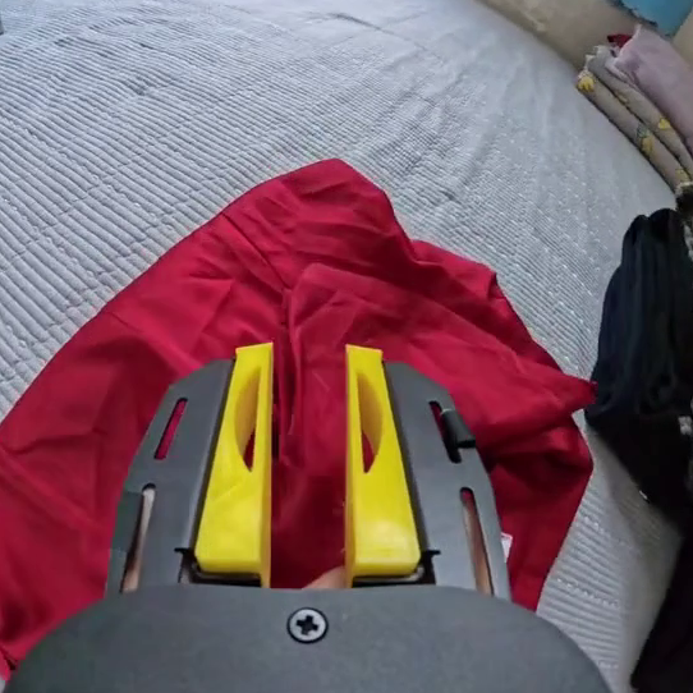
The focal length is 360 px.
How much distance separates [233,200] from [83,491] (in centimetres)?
24.5

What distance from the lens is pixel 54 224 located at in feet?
0.700

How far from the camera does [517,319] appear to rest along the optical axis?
0.297 meters

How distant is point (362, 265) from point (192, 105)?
0.261 metres

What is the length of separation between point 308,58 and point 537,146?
412mm

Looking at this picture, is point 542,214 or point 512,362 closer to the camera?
point 512,362

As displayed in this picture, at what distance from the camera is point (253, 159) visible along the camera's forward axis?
301mm

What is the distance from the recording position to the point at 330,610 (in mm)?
45

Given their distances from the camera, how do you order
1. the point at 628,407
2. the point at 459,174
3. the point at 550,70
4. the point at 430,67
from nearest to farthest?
1. the point at 628,407
2. the point at 459,174
3. the point at 430,67
4. the point at 550,70

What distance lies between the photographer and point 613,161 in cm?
69.0

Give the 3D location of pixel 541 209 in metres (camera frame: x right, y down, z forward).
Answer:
(0.277, -0.190, 0.444)

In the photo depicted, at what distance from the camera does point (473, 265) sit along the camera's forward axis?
1.003ft

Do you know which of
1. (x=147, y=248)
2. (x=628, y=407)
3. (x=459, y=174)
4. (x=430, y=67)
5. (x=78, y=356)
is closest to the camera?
(x=78, y=356)

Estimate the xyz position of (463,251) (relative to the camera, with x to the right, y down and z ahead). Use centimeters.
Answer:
(12.1, -9.7, 35.3)

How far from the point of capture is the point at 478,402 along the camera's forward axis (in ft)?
0.836

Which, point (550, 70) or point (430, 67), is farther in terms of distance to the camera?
point (550, 70)

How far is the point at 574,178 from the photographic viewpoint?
53.8 cm

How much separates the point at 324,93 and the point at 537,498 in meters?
0.484

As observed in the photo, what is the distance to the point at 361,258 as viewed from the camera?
0.266m

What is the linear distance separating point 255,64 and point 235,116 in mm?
130

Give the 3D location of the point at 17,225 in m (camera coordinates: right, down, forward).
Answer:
(-0.261, -0.098, 0.199)

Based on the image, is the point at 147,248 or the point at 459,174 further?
the point at 459,174

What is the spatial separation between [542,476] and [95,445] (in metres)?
0.319
